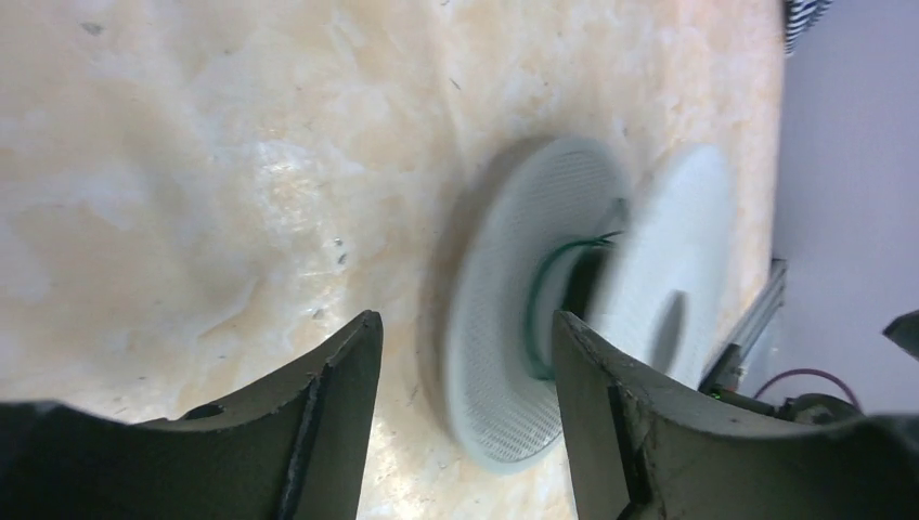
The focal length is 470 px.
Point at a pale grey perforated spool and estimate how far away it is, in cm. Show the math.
Location: (562, 194)
Edges: (478, 462), (572, 138)
Size in pixels = √((572 − 478)² + (462 − 138)²) = 337 px
True size ≈ 19.8 cm
Depth = focal length × true size ÷ size in pixels = 470 × 19.8 ÷ 337 = 27.6 cm
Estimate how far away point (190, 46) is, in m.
0.138
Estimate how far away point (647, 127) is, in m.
0.340
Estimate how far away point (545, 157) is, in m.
0.264
